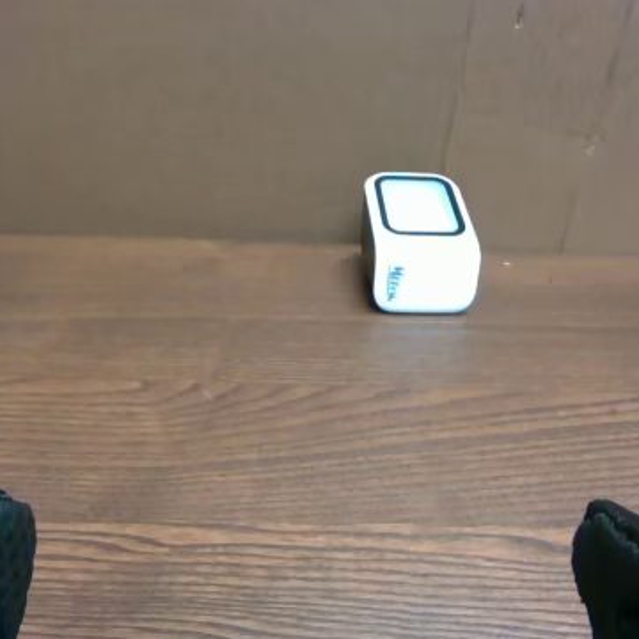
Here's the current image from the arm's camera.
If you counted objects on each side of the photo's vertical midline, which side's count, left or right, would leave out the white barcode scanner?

left

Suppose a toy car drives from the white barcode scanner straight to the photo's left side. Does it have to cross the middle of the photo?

yes

